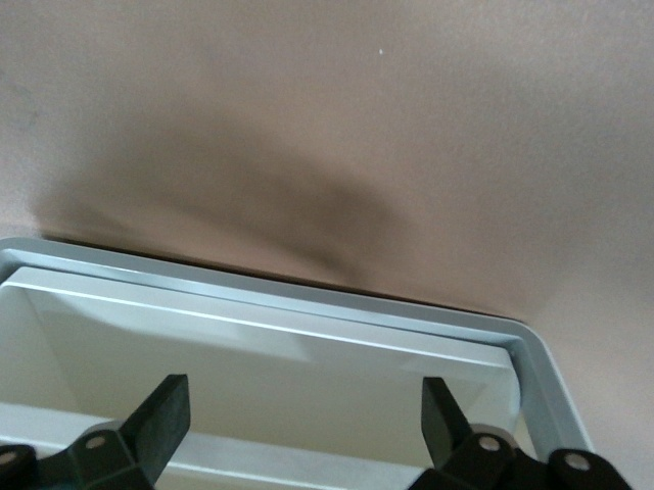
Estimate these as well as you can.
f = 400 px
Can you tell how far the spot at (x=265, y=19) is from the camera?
0.132 metres from the camera.
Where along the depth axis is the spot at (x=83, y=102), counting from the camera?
The camera is 0.158 metres from the spot at (x=83, y=102).
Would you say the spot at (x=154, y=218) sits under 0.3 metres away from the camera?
yes
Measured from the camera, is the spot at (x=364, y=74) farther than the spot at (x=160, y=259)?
no
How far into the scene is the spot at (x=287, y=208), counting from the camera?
I'd estimate 0.180 metres.
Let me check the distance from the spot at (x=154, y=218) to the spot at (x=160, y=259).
They're about 0.027 metres apart.
